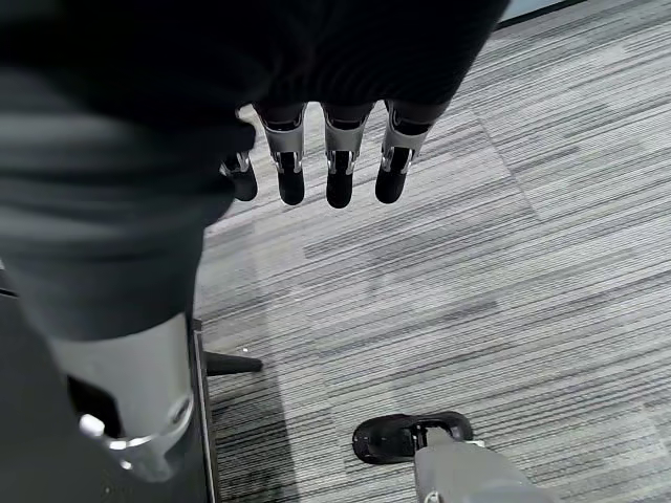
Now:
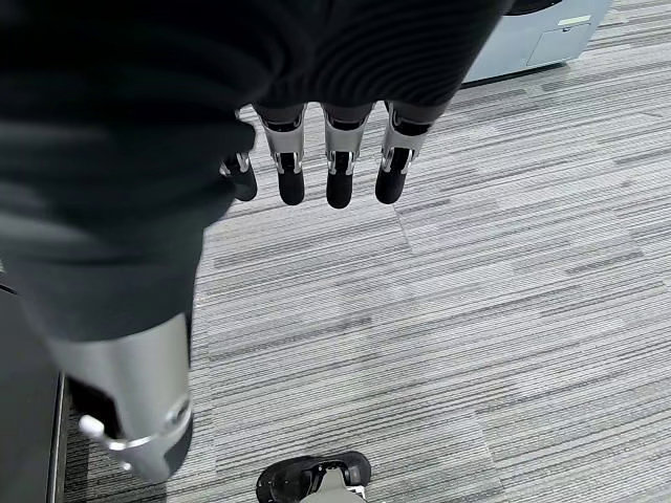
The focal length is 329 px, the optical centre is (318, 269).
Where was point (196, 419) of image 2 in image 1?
[315, 419]
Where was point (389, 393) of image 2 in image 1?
[532, 388]
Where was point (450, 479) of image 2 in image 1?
[619, 482]
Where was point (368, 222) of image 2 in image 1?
[476, 187]
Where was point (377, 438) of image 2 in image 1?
[524, 439]
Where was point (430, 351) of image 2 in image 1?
[578, 336]
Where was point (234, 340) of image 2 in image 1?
[340, 334]
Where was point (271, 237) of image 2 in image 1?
[362, 218]
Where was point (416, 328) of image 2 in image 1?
[556, 310]
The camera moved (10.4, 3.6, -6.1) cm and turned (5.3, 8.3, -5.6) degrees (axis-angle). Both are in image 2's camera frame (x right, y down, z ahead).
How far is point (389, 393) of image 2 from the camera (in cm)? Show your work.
Match in image 1: (532, 388)
Lens distortion: small
Without the rotation = (532, 388) rotated by (-5.3, -8.3, 5.6) degrees = (463, 431)
Disparity in x = 463 − 389 = 74 px
Pixels from centre = 463 − 318 = 145 px
Depth = (focal length × move right − pixels from centre × move ahead) ÷ disparity = (329 × 10.4 − 145 × (-6.1)) ÷ 74 = (3421.6 − (-884.5)) ÷ 74 = 4306.1 ÷ 74 = 58.2 cm
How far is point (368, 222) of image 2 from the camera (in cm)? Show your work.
Match in image 1: (476, 187)
Lens distortion: small
Without the rotation = (476, 187) rotated by (-5.3, -8.3, 5.6) degrees = (424, 235)
Disparity in x = 424 − 368 = 56 px
Pixels from centre = 424 − 318 = 106 px
Depth = (focal length × move right − pixels from centre × move ahead) ÷ disparity = (329 × 10.4 − 106 × (-6.1)) ÷ 56 = (3421.6 − (-646.6)) ÷ 56 = 4068.2 ÷ 56 = 72.6 cm
